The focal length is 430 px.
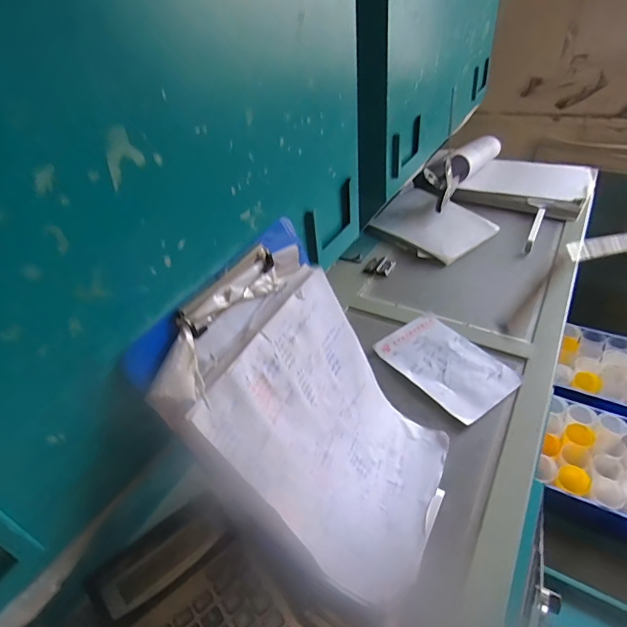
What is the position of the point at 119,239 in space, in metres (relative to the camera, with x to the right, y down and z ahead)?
(-0.125, -0.048, 0.274)

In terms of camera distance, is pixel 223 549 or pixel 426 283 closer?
pixel 223 549

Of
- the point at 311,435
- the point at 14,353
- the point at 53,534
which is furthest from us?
the point at 311,435

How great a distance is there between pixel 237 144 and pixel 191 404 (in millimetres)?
209

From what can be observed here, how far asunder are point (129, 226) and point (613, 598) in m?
1.033

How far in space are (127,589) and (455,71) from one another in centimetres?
93.1

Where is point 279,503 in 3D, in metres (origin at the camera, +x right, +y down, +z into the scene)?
(-0.029, 0.162, 0.364)

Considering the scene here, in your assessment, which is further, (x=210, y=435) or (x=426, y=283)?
(x=426, y=283)

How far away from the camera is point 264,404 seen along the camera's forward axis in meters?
0.370

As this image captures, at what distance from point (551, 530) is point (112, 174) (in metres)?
1.025

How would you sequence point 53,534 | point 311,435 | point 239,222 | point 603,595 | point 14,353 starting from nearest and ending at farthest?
point 14,353, point 53,534, point 239,222, point 311,435, point 603,595

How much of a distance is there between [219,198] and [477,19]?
0.751m

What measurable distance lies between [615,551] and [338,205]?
0.889 metres

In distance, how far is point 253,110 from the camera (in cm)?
35.4

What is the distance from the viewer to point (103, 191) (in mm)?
254

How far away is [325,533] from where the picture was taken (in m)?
0.405

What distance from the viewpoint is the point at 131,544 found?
0.434 meters

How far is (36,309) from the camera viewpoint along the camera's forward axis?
24.0 cm

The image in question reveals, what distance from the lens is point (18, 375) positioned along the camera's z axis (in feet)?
0.789

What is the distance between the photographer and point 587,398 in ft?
3.460

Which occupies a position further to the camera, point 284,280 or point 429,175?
point 429,175

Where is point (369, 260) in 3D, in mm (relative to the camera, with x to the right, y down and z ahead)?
(111, -106, 849)

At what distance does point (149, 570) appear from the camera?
0.423 meters
